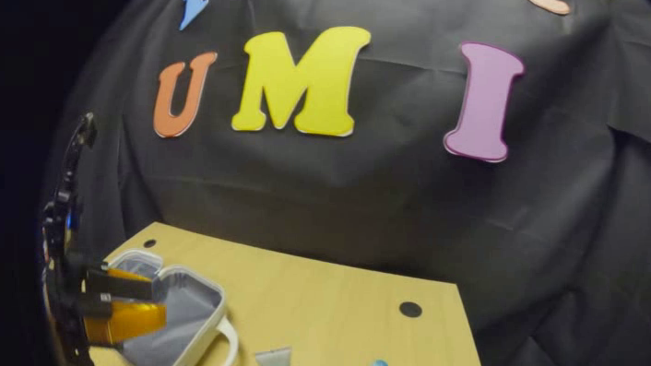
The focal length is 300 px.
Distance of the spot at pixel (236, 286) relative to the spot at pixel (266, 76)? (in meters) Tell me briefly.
Close to 0.60 metres.

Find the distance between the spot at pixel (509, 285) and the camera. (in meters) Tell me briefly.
0.65 metres.

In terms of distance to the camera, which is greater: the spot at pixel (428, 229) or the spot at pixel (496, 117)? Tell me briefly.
I'd go with the spot at pixel (428, 229).

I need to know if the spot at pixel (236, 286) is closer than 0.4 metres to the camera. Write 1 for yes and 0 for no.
0

